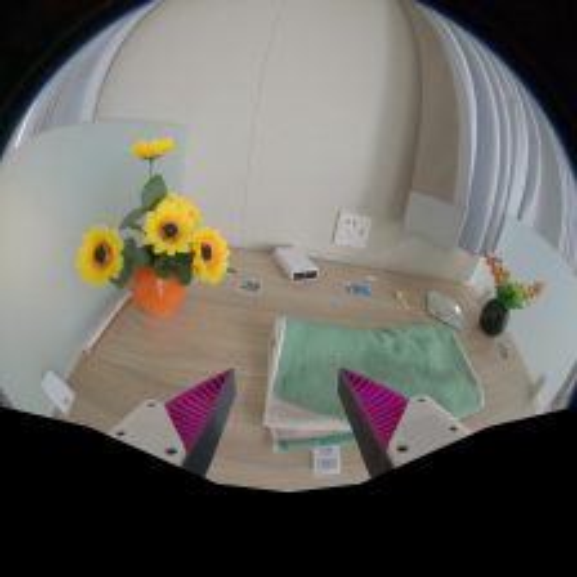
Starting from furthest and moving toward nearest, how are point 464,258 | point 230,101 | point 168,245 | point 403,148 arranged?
point 464,258 > point 403,148 > point 230,101 > point 168,245

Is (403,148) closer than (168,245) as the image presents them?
No

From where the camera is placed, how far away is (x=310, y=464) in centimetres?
18.3

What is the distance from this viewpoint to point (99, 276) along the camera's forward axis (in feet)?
0.586

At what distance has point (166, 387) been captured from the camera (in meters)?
0.231

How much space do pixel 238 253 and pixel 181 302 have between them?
0.223 m

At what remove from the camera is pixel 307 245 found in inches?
22.54

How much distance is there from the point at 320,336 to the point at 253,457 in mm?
187

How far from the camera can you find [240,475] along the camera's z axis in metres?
0.163

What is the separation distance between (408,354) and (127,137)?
57.4 cm

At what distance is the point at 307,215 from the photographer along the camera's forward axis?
1.728ft

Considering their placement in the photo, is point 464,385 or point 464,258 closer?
point 464,385

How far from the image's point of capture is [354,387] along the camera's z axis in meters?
0.124

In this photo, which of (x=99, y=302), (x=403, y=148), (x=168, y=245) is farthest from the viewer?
(x=403, y=148)

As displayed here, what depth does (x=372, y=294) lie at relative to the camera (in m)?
0.486

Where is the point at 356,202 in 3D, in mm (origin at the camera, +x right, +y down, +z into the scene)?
(165, -208, 505)

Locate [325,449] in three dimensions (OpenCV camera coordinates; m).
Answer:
(0.041, 0.180, 0.200)

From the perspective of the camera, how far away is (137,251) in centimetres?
24.4

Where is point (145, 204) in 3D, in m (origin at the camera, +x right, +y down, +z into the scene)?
(-0.182, -0.105, 0.229)

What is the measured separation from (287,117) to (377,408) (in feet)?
1.734

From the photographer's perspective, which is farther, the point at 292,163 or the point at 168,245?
the point at 292,163

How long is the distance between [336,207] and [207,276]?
1.248ft
